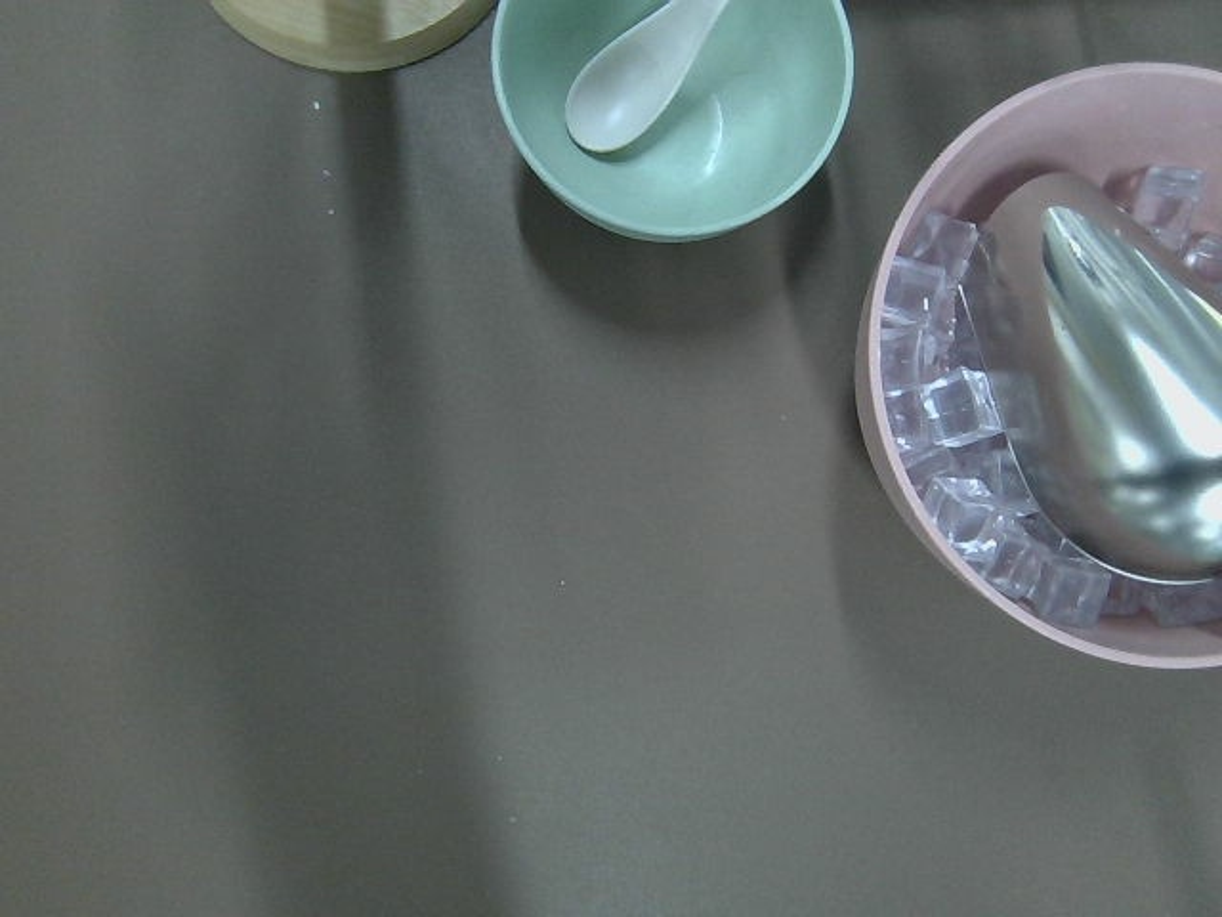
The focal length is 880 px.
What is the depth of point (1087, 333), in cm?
30.3
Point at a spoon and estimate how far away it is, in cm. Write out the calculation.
Pixel: (631, 81)
Opposite edges: (617, 38), (674, 95)
Apparent size = √((674 - 617)² + (95 - 38)²) = 81 px
Actual size ≈ 3.3 cm
Depth = focal length × actual size / apparent size = 880 × 3.3 / 81 = 35.9 cm
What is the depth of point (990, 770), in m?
0.364
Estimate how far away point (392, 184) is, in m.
0.375
